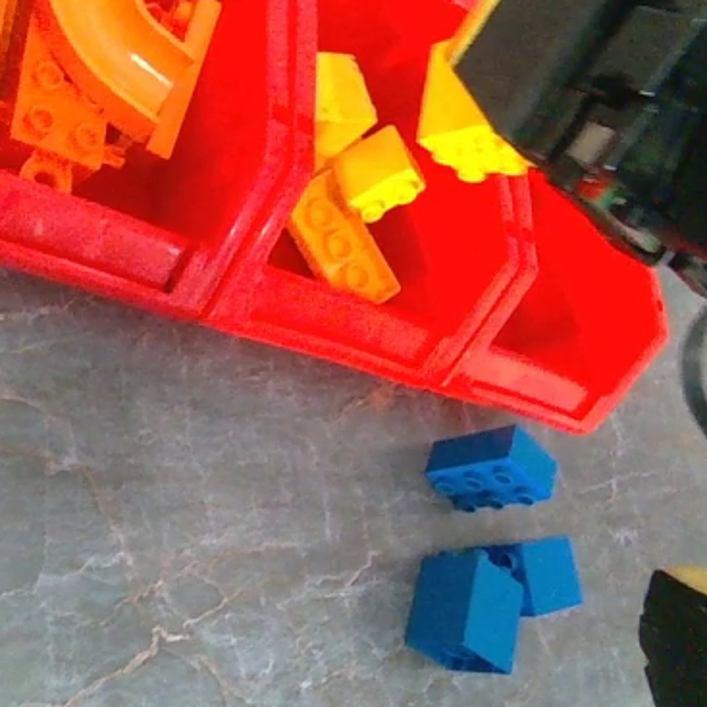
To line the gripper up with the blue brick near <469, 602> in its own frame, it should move 83mm to the right and 161mm down.
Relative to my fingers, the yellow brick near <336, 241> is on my right.
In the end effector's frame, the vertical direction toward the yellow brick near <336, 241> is down.
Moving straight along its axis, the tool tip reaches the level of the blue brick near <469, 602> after 160mm.
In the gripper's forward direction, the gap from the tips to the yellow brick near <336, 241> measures 251mm.
